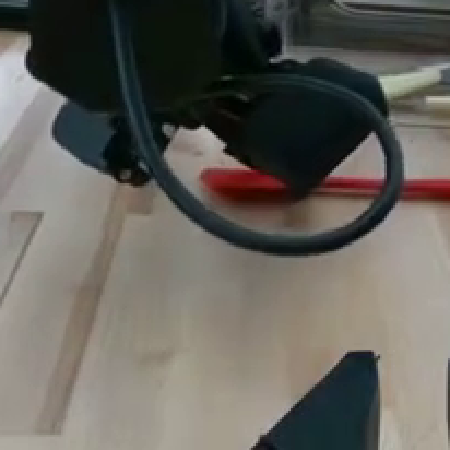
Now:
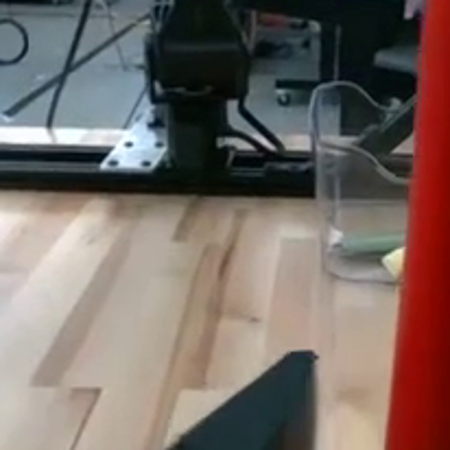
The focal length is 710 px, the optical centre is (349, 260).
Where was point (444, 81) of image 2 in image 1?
moved
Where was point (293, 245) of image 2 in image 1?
hidden
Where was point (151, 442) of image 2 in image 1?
[98, 260]
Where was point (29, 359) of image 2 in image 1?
out of view
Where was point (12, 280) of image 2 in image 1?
out of view
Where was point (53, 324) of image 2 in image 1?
out of view
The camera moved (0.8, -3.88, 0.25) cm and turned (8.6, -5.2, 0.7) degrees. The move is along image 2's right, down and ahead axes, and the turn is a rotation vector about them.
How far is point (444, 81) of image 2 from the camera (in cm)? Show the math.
In image 1: it moved, so can't triangulate
Depth by eye ~ 9.9 cm
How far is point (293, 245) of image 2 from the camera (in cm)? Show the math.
In image 1: hidden, so can't triangulate
Depth by eye ~ 58.8 cm
